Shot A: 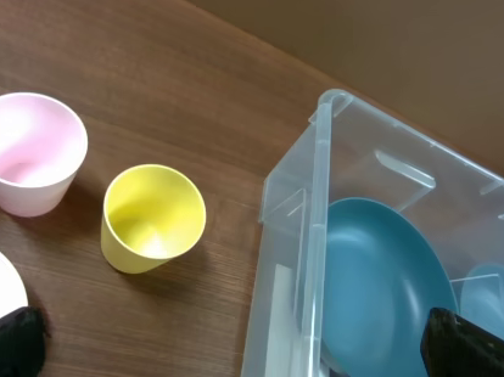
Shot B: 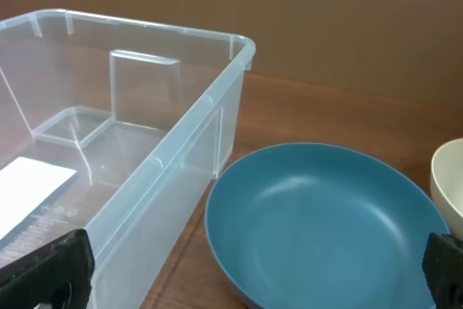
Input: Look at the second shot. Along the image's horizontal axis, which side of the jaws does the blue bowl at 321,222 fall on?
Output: Right.
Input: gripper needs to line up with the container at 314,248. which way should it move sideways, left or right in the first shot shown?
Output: Right.
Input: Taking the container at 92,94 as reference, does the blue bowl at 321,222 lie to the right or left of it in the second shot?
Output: Right.
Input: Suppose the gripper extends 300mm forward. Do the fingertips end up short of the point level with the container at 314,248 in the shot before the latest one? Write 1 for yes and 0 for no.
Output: 0
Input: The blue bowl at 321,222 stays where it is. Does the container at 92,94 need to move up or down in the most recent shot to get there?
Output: Down.
